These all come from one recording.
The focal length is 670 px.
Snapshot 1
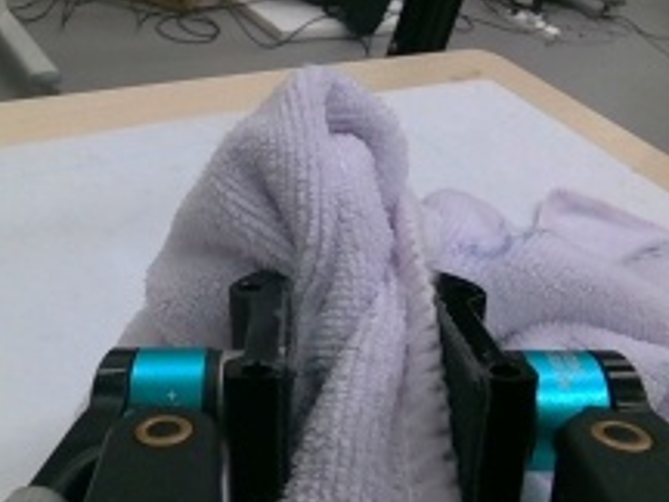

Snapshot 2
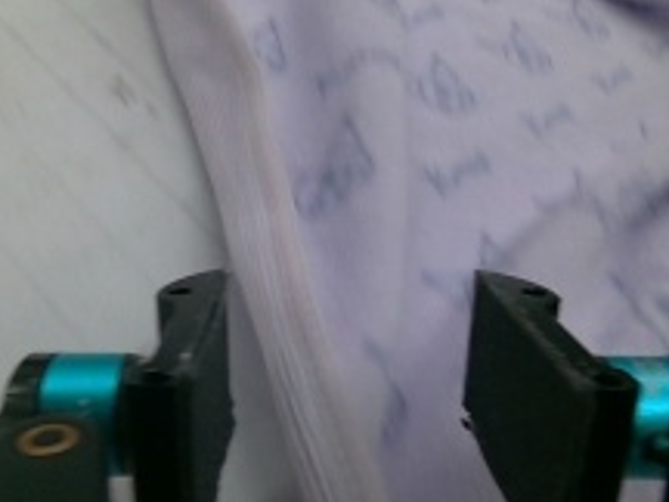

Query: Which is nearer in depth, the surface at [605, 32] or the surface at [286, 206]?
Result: surface at [286, 206]
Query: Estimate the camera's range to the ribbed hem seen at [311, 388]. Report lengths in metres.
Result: 0.11
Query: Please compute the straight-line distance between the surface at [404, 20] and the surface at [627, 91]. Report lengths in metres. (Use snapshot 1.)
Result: 1.61
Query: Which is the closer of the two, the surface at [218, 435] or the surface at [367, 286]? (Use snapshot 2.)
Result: surface at [218, 435]
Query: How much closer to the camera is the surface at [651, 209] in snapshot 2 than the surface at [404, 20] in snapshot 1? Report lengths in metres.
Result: 1.11
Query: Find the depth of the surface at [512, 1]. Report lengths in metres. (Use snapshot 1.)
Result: 3.17
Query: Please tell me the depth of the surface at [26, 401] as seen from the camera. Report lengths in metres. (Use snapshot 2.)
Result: 0.07
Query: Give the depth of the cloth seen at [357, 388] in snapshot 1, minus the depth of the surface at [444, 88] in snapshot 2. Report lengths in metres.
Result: -0.13
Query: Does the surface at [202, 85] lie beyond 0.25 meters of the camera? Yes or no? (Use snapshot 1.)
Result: yes
